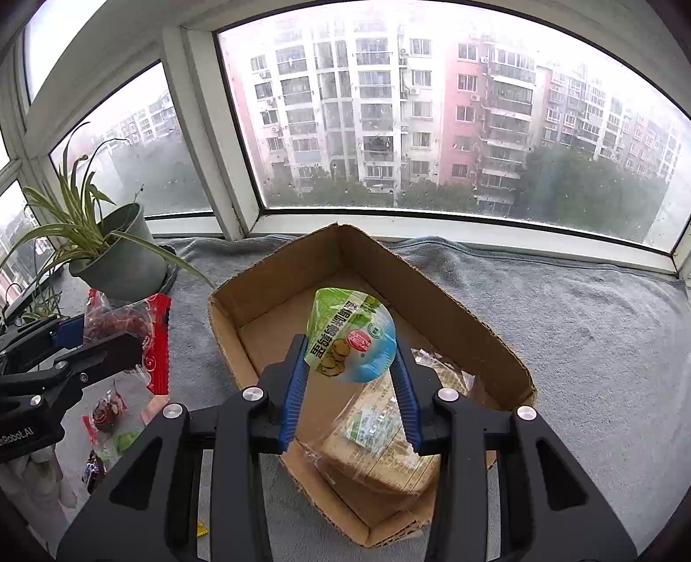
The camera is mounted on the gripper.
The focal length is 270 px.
Query: In terms of depth, which comes first from the camera: point column 205, row 213 or point column 312, row 114?
Result: point column 312, row 114
Query: In terms of depth, which comes first from the camera: point column 411, row 394 or point column 252, row 286?
Result: point column 411, row 394
Query: In terms of depth, which comes first from the camera: point column 226, row 485 or point column 380, row 400?
Result: point column 226, row 485
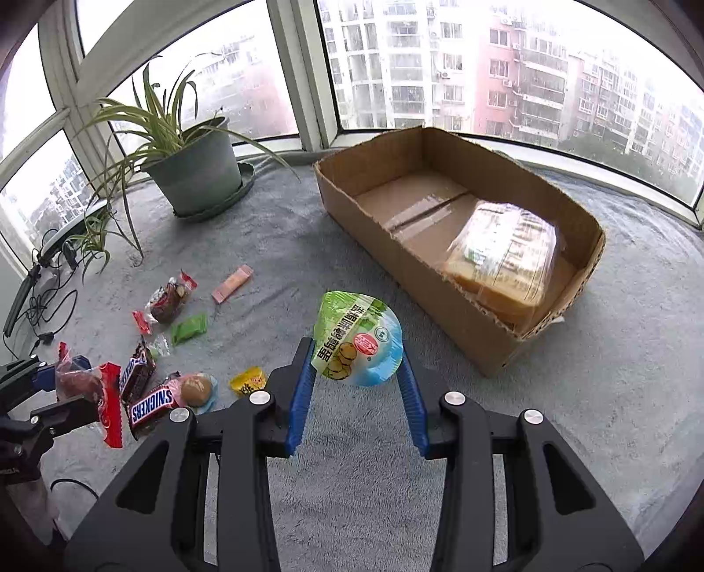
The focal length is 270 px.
Query: In terms of depth, which comes first from the camera: point column 277, row 236 or point column 456, row 341?
Result: point column 456, row 341
Query: In terms of depth, which comes first from the camera: point column 147, row 294 or point column 139, row 322?
Result: point column 139, row 322
Query: In terms of depth, which comes first from the camera: point column 350, row 174 or point column 330, row 433?
Result: point column 330, row 433
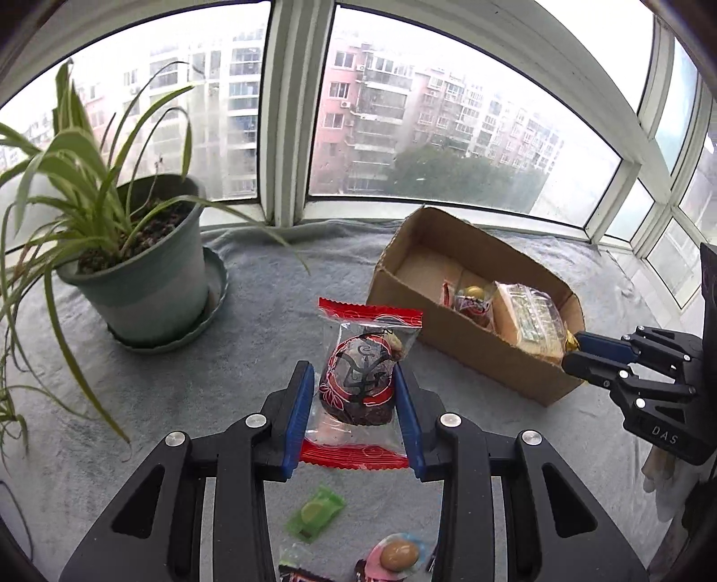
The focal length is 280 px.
Query: In terms of depth, which comes first from the camera: point column 514, row 354 or point column 216, row 301?
Result: point column 514, row 354
Query: In terms of depth, which comes first from the camera: point column 307, row 512 or point column 507, row 316?
Result: point column 307, row 512
Query: In terms of depth, which comes first from the camera: point column 282, row 423 or point column 405, row 314?
Result: point column 282, row 423
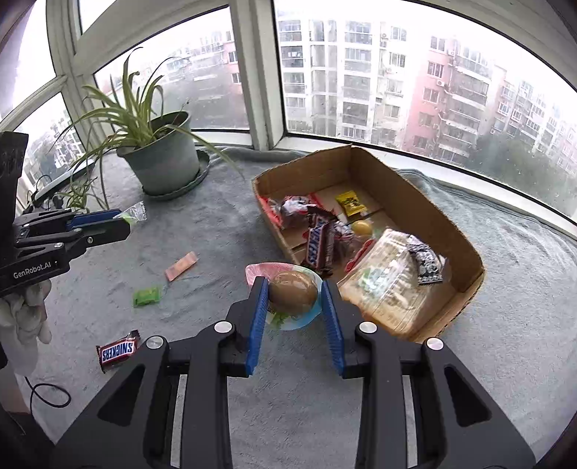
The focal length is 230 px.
Query: In terms of depth, which comes first from the camera: point column 369, row 42 or point column 340, row 380?
Result: point column 340, row 380
Query: In terms of depth, which comes first from the camera: point column 249, row 121 or point column 343, row 62?
Result: point column 343, row 62
Query: In terms of depth, which comes first from the camera: point column 273, row 336 or point column 234, row 64?
Result: point column 273, row 336
